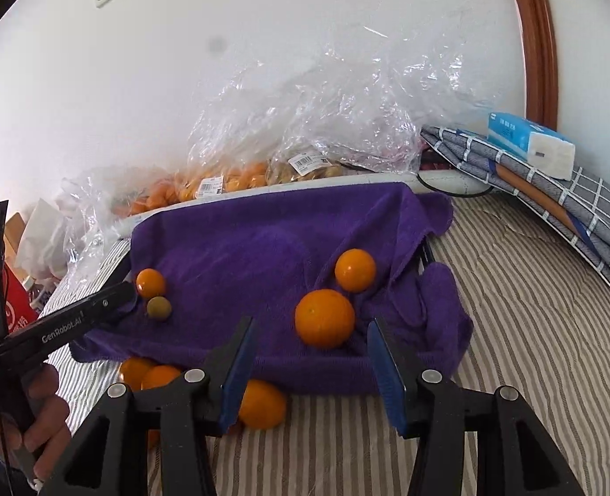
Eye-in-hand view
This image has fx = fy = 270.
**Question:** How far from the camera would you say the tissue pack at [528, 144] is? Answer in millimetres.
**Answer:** About 235 mm.

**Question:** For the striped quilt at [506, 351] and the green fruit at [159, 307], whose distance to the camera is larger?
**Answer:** The green fruit.

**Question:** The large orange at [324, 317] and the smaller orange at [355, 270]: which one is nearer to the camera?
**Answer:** The large orange.

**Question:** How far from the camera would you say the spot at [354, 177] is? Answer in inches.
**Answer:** About 12.8 in.

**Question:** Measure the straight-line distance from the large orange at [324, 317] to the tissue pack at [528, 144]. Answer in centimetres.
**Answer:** About 32.7 cm.

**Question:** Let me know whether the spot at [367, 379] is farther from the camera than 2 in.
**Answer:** Yes.

